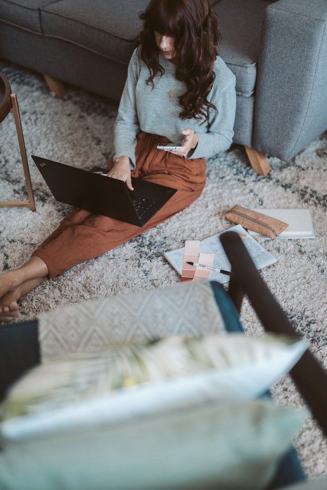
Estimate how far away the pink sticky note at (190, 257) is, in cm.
159.4
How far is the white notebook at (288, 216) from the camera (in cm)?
172.5
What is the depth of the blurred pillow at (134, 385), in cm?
57.3
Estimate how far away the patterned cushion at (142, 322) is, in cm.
85.0
